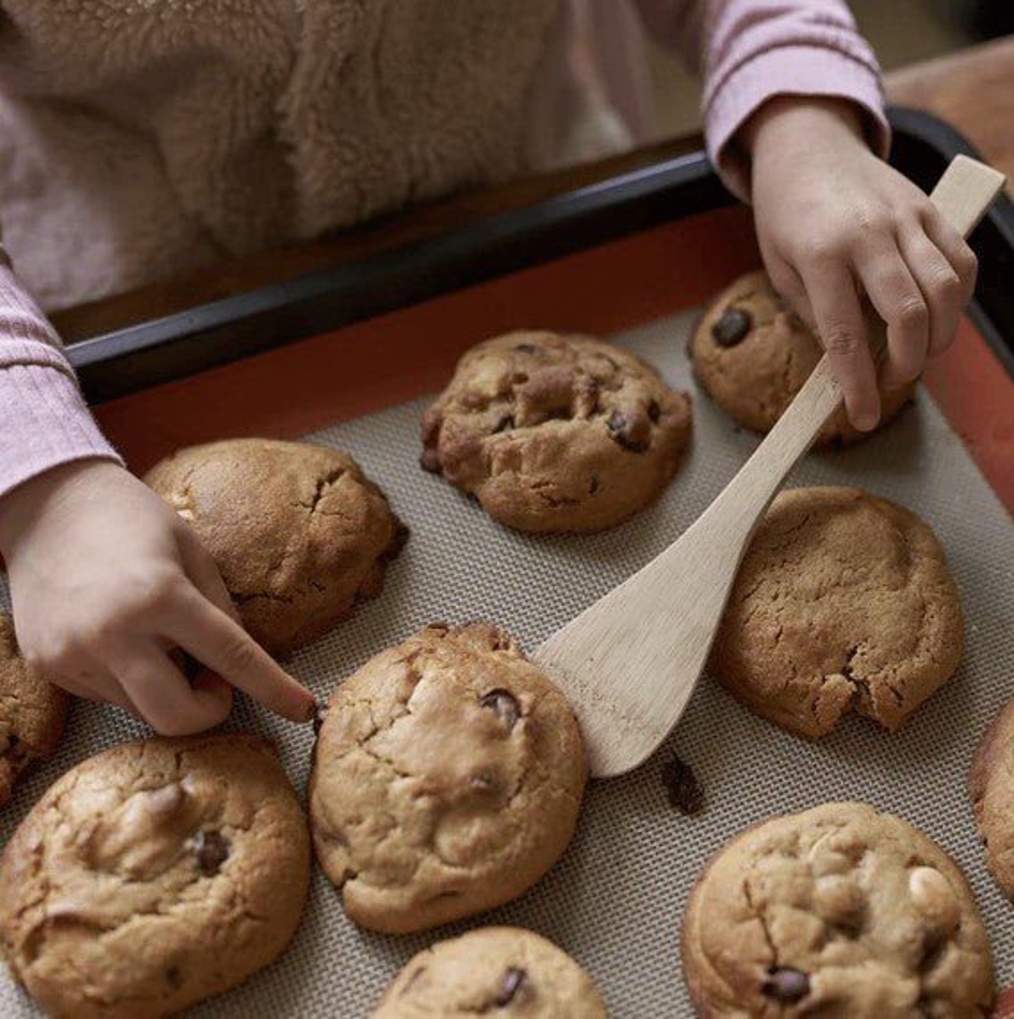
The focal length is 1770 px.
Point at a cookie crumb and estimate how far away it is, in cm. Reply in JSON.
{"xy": [683, 786], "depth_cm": 52.1}
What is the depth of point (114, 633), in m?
0.479
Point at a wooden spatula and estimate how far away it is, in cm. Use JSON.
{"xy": [699, 572], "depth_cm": 53.2}
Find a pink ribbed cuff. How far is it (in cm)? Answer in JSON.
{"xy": [788, 82], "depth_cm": 57.3}
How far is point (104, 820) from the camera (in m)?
0.487
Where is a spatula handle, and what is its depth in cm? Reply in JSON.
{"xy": [824, 387], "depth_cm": 54.3}
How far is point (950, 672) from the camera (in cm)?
53.7
